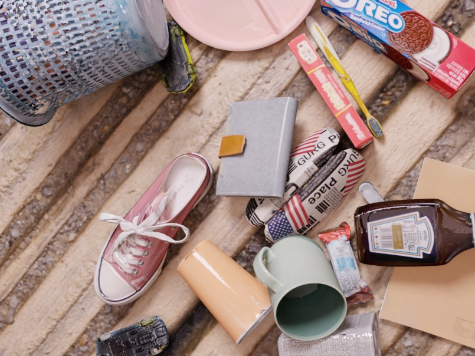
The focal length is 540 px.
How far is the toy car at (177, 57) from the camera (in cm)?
74.4
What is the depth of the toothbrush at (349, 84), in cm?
70.4
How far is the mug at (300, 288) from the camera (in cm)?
64.1
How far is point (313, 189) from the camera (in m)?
0.659
